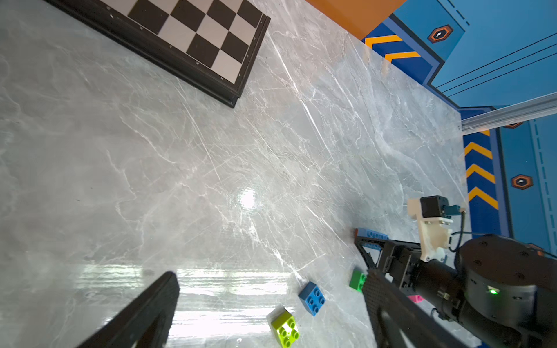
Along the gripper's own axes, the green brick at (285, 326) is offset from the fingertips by 19 millimeters right, 238 millimeters down and 99 millimeters forward.
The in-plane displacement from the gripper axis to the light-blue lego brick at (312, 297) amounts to 65 millimeters right and 226 millimeters down.
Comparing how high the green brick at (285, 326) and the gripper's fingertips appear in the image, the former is lower.
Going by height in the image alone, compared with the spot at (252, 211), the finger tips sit lower.
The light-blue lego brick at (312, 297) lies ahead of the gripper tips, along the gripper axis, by 132 millimeters.
